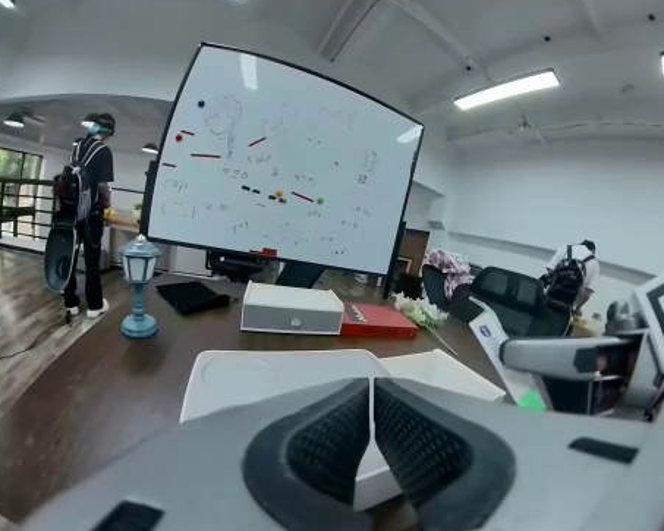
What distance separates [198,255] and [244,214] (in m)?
2.20

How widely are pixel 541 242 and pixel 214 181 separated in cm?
361.0

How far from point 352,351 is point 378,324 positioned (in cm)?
27.6

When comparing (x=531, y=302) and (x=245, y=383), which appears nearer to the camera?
(x=245, y=383)

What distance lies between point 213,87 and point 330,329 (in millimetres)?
1084

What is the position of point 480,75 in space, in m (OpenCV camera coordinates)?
(1.786, -2.480, 1.901)

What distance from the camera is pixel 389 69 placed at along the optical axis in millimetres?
2535

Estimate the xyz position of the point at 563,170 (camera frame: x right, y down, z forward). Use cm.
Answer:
(320.1, -139.1, 195.4)

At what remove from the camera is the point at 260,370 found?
26.2 cm

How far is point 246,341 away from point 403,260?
3.98 metres

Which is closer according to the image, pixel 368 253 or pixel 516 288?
pixel 516 288

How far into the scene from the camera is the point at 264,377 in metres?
0.25

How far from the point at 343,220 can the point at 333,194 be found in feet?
0.45

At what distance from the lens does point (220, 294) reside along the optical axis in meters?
0.68

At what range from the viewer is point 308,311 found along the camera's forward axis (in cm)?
53.3

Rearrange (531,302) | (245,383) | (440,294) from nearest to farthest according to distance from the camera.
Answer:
(245,383) → (531,302) → (440,294)

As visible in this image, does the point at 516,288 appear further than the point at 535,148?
No

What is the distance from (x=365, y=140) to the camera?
0.99 meters

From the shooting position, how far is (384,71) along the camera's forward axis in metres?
2.59

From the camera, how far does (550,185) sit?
2.13 metres

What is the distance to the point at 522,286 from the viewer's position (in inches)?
30.26

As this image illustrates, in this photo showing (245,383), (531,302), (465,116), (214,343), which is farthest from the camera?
(465,116)

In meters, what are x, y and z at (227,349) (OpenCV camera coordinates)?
(-0.212, 0.167, 0.416)
